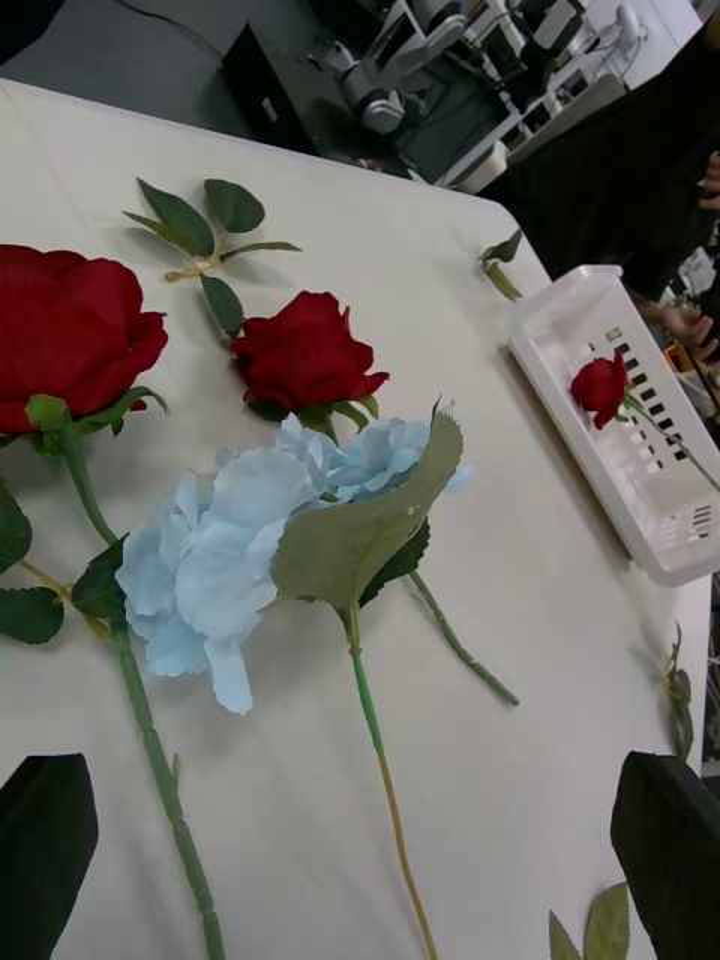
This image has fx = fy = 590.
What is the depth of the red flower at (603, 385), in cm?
73.5
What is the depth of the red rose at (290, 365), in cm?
33.3
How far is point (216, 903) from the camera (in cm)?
21.9
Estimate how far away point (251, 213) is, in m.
0.403
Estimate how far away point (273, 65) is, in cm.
200.2
